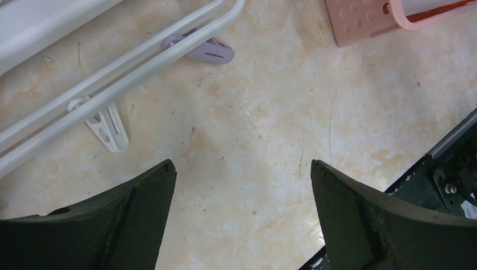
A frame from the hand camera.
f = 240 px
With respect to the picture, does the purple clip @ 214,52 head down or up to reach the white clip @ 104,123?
down
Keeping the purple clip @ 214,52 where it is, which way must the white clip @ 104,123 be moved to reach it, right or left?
right
